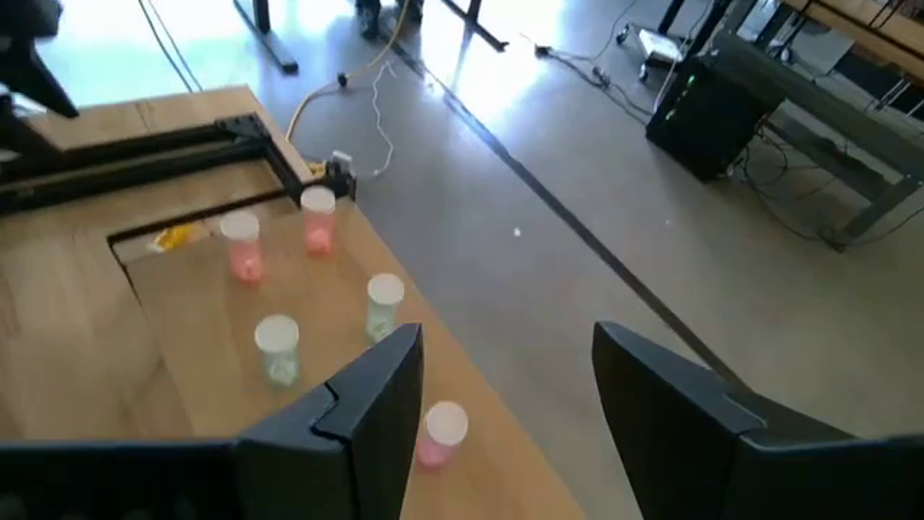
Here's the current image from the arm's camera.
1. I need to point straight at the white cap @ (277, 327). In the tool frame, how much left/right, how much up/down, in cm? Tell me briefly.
It's 13.5 cm left and 9.0 cm down.
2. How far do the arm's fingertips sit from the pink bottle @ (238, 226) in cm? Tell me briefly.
30.1 cm.
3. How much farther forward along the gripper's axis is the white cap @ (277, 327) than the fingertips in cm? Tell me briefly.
Around 17.0 cm to go.
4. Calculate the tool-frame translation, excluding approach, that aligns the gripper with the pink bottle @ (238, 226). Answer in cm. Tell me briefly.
Shift 18.3 cm left and 4.2 cm down.
